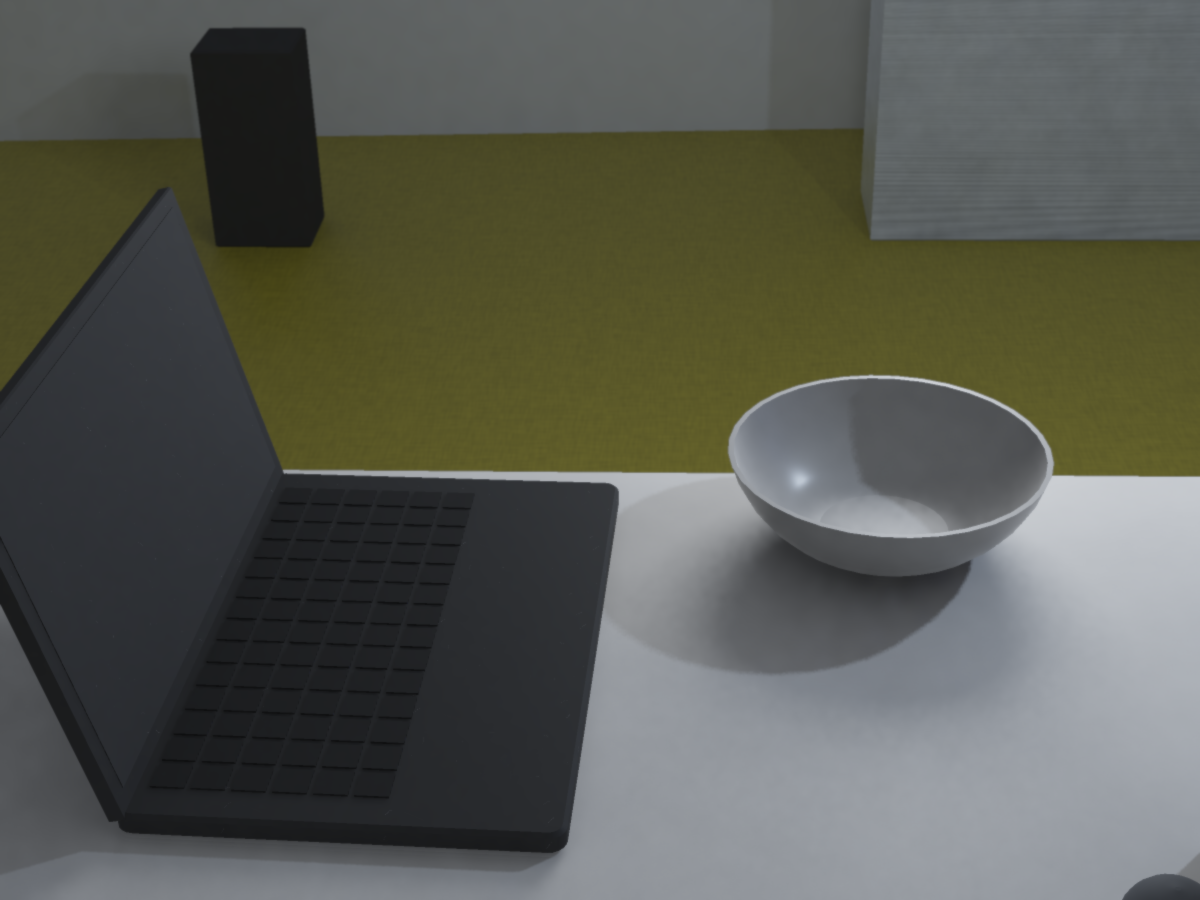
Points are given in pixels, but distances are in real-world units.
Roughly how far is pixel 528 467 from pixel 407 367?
0.344 m

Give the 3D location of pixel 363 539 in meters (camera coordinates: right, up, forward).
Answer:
(-0.131, -0.050, 1.016)

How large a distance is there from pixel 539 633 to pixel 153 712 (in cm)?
19.6

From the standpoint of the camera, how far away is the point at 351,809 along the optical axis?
822 millimetres

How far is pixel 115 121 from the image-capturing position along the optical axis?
11.399ft

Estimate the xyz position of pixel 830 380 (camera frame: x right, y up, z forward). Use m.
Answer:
(0.135, 0.041, 1.076)

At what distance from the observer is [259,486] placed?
1.041 meters

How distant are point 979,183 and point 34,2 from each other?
174.4 cm

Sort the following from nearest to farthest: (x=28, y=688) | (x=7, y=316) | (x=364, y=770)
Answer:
(x=364, y=770) < (x=28, y=688) < (x=7, y=316)

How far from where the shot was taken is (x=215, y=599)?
3.141ft

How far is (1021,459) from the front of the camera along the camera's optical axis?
1.025 m

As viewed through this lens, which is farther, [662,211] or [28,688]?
[662,211]

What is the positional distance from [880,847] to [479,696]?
0.207 metres

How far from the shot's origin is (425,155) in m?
3.386

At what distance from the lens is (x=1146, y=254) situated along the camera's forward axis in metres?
2.944

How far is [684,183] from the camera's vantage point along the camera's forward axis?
10.641 feet

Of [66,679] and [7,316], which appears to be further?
[7,316]
